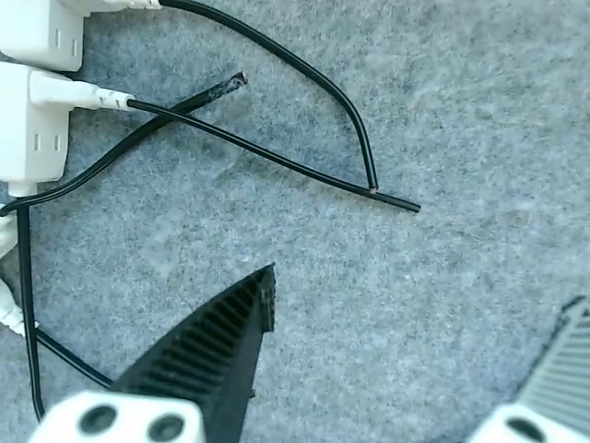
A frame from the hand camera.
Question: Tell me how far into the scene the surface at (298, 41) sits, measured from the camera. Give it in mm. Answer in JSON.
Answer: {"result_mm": 193}

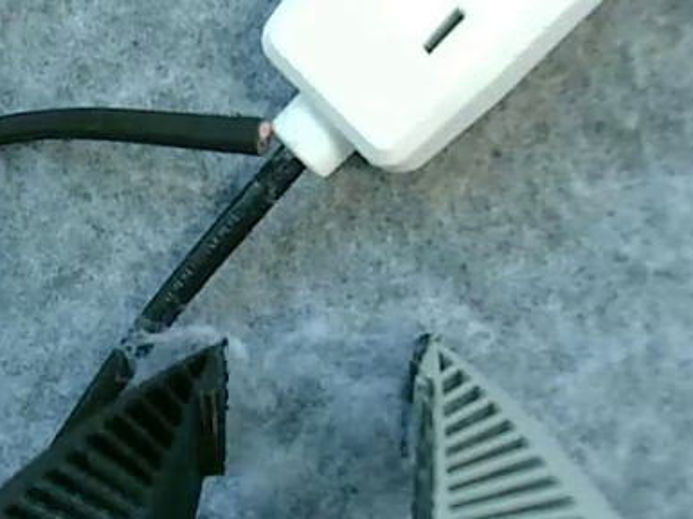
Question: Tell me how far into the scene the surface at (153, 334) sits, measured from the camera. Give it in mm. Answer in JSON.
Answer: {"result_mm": 140}

